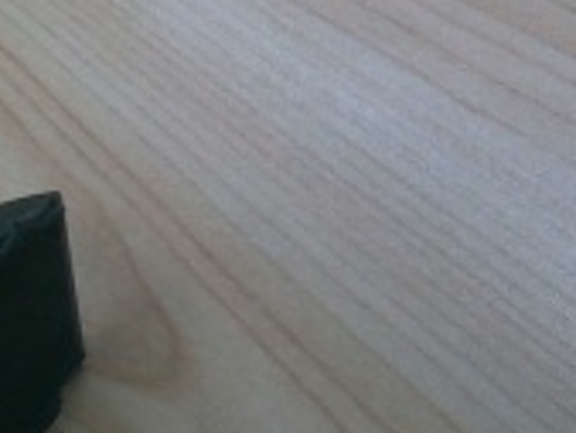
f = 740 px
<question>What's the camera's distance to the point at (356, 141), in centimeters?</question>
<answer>11.1 centimeters</answer>
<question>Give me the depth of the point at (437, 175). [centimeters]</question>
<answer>10.8 centimeters</answer>
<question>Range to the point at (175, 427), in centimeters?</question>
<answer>9.9 centimeters</answer>
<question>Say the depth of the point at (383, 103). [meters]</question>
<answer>0.113 meters</answer>
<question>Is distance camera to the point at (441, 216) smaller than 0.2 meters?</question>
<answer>yes</answer>
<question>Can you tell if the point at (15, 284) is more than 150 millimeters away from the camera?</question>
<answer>no</answer>
